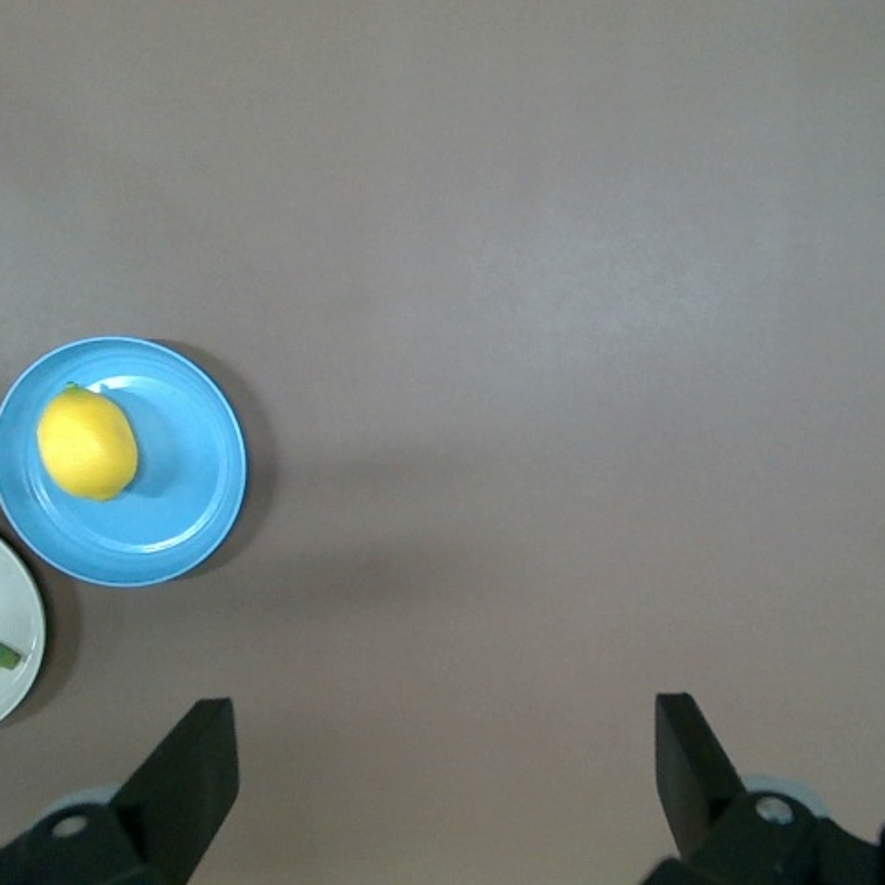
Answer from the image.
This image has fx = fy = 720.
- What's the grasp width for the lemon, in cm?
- approximately 7.7 cm
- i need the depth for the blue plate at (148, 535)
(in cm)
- approximately 57.4 cm
